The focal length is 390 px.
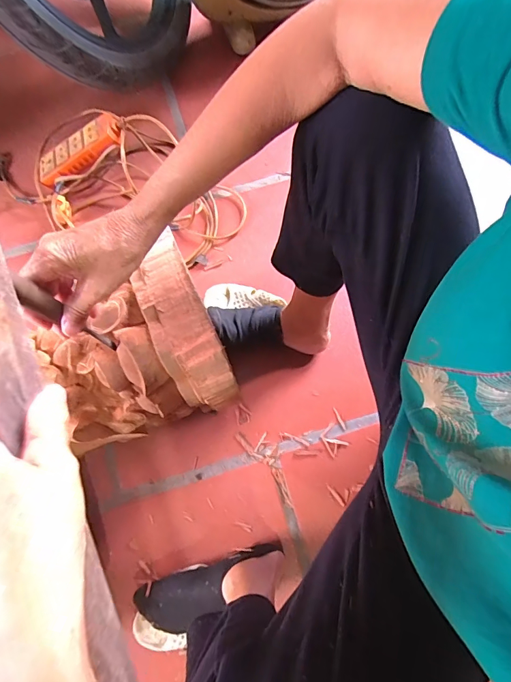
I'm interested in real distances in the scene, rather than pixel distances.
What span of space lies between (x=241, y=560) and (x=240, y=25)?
104.4 cm

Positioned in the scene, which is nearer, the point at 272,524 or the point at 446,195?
the point at 446,195

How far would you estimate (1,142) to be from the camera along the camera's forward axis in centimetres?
81.8

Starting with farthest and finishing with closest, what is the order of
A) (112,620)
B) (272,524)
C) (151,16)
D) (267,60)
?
1. (151,16)
2. (272,524)
3. (267,60)
4. (112,620)

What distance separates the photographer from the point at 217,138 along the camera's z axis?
30.7cm

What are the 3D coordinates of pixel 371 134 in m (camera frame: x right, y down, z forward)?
(0.088, -0.156, 0.296)

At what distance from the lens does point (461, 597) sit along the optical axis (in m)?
0.238

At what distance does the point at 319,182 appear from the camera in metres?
0.337

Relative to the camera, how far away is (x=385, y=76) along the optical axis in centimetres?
25.7

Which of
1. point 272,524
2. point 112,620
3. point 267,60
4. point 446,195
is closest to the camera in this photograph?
point 112,620

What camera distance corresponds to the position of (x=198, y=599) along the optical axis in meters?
0.572

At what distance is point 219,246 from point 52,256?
47.4 cm

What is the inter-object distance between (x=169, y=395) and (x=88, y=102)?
700mm

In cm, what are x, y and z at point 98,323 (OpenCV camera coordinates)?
(-17.3, -1.9, 43.1)

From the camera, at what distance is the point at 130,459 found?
67.4 centimetres

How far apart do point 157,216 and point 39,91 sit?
752mm

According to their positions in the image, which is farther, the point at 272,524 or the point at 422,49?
the point at 272,524

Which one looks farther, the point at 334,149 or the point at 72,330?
the point at 72,330

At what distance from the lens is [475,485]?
0.230 meters

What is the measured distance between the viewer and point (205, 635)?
1.400ft

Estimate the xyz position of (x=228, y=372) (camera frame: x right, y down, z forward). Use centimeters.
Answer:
(-2.9, 3.4, 42.3)

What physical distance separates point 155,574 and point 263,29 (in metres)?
1.097

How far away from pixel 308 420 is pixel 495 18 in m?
0.575
